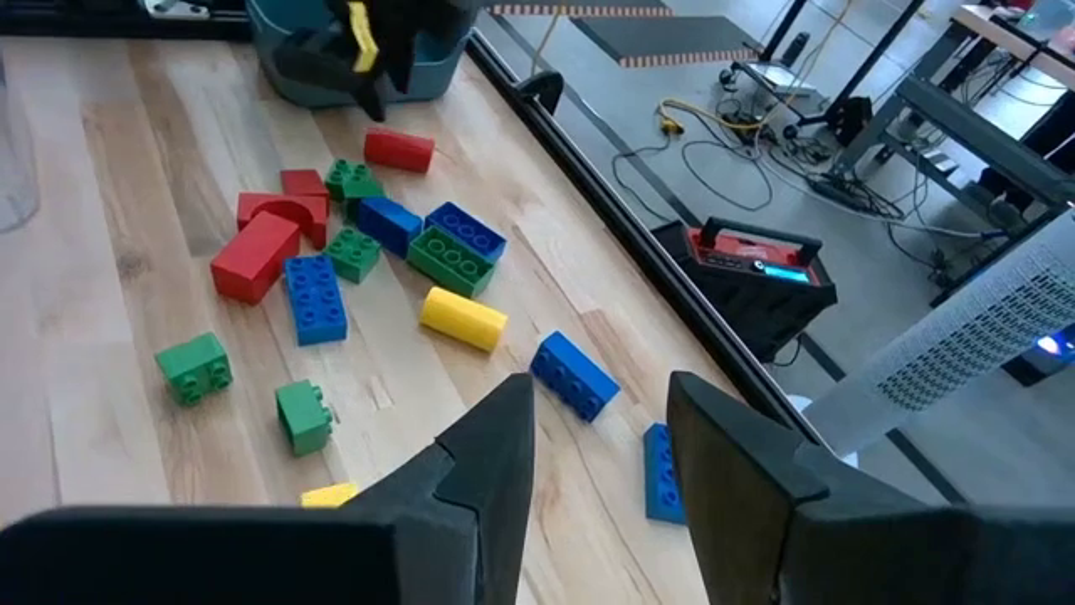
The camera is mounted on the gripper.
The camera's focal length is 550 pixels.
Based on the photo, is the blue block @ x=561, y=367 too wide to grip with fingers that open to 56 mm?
Nope.
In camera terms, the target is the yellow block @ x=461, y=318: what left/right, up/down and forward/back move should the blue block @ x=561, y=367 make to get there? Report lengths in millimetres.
Left 73 mm, up 35 mm, forward 4 mm.
